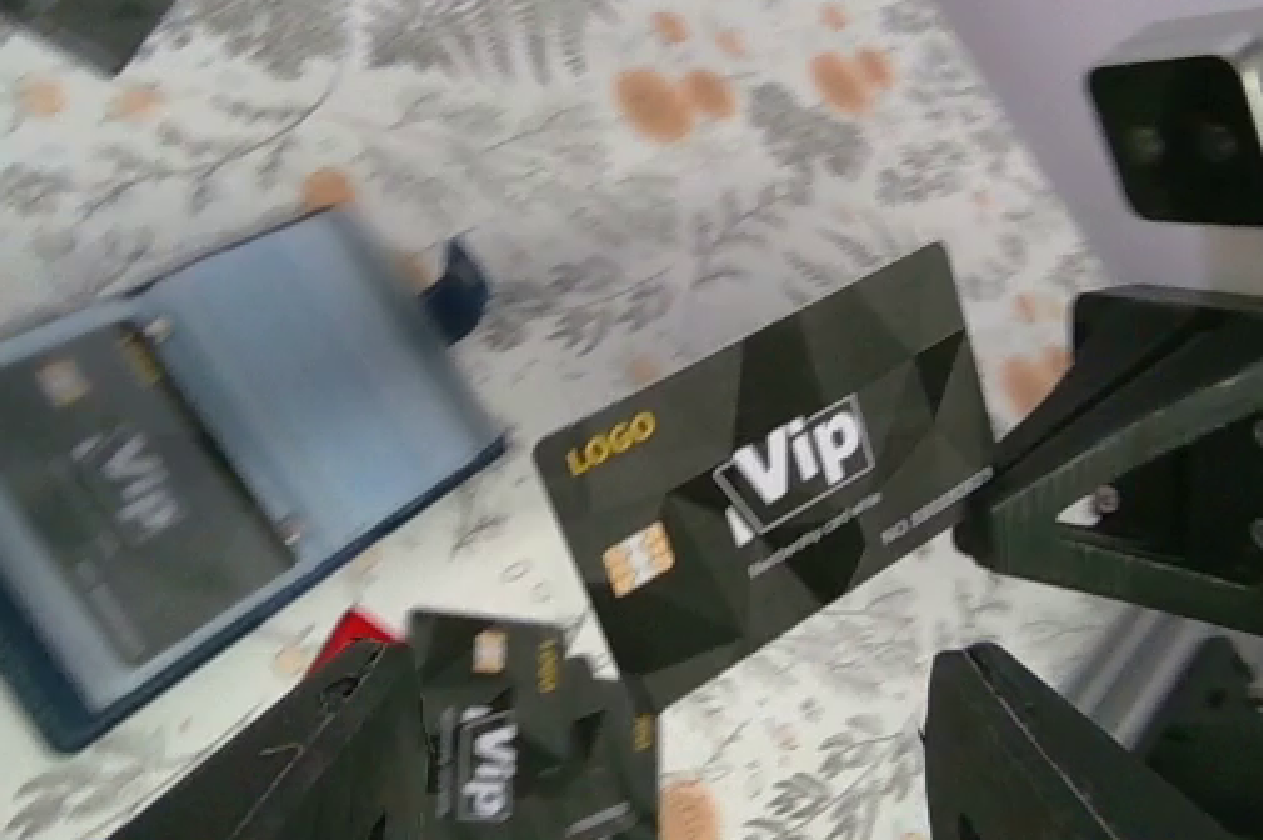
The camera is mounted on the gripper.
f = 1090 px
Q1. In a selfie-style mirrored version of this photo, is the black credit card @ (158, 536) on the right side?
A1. yes

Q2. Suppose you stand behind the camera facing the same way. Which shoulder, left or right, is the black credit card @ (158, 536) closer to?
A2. left

